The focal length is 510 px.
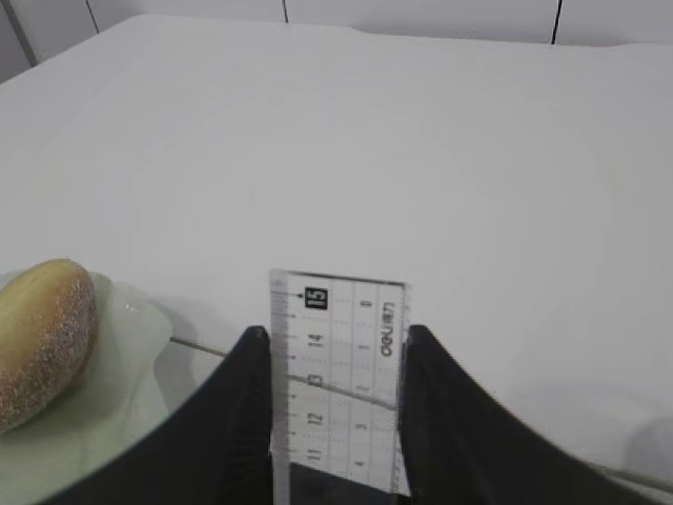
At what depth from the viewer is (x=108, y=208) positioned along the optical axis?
484 millimetres

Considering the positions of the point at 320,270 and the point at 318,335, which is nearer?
the point at 318,335

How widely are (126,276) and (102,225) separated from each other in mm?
81

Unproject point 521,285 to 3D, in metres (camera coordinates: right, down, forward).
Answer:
(0.128, 0.037, 0.361)

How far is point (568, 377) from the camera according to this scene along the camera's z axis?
303 mm

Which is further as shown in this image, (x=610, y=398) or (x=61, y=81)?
(x=61, y=81)

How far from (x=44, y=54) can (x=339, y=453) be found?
1275 millimetres

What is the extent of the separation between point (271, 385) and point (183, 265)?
12.48 inches

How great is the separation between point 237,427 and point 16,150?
0.630 meters

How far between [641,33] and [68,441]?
2.490 feet

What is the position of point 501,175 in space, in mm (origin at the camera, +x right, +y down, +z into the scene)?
(148, -51, 468)

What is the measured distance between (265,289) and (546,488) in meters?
0.330

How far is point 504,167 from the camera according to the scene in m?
0.476

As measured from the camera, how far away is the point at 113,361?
1.038ft

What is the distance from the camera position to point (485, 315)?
1.127 ft

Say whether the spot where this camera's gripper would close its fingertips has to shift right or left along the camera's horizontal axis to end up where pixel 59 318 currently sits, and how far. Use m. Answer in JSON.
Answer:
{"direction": "left", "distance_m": 0.150}

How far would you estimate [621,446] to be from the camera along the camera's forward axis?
269mm

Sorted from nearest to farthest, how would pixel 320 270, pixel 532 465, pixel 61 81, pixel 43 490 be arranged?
pixel 532 465, pixel 43 490, pixel 320 270, pixel 61 81

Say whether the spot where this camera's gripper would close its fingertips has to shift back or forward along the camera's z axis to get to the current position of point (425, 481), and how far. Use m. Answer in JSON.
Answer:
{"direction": "back", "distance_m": 0.028}

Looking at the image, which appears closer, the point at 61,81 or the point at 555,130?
the point at 555,130

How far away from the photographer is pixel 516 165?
477 millimetres

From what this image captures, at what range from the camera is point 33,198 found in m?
0.508

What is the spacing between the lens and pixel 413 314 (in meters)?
0.350

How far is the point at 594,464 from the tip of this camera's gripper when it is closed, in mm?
215

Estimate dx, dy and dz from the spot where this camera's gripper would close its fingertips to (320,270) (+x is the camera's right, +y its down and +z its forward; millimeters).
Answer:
(-12, 4, 271)

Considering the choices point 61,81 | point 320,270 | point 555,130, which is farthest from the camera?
point 61,81

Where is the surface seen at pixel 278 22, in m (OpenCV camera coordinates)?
(-0.098, -0.345, 0.854)
